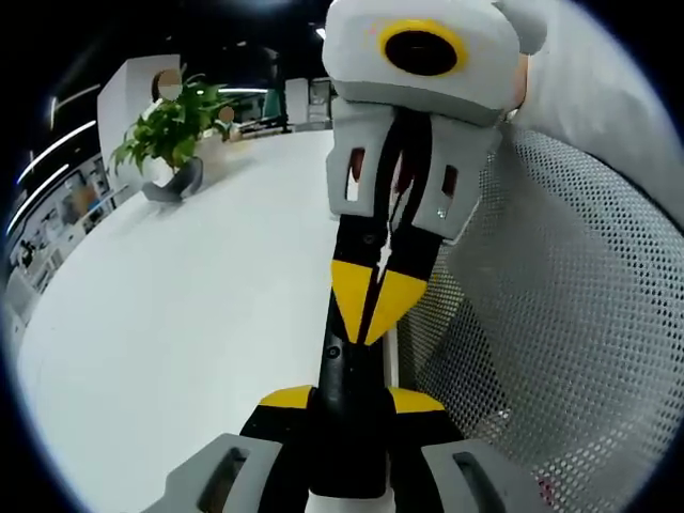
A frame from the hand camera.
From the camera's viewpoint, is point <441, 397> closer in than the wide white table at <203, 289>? yes
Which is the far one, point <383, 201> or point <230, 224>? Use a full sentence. Between point <383, 201> and point <230, 224>, the more distant from the lens is point <230, 224>.
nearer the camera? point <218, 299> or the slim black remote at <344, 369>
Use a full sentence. Looking at point <218, 299> and the slim black remote at <344, 369>, what sits nearer the lens is the slim black remote at <344, 369>.
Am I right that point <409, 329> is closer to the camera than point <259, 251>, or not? yes
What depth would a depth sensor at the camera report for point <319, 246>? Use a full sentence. In this image, the depth of point <319, 246> is roughly 23.8 cm.
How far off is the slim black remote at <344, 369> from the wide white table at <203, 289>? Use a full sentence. distance from the wide white table at <203, 289> to the slim black remote at <344, 369> is roughly 16.7 cm
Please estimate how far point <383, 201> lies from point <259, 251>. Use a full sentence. The direct distance between point <383, 201> and point <259, 251> works out to 17.6 cm.
